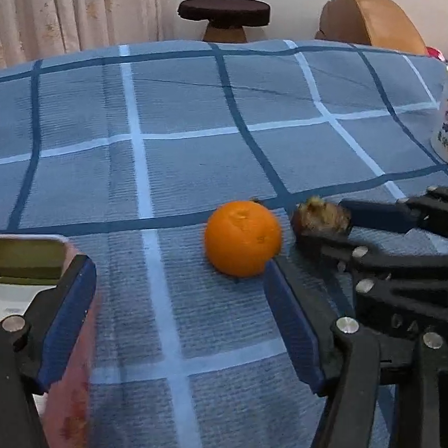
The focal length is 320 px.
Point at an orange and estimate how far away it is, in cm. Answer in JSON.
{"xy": [243, 239], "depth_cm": 16.9}
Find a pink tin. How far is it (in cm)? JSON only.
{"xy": [67, 391], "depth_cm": 10.3}
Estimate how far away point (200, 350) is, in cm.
14.9
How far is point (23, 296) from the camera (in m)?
0.17
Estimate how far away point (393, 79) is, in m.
0.34
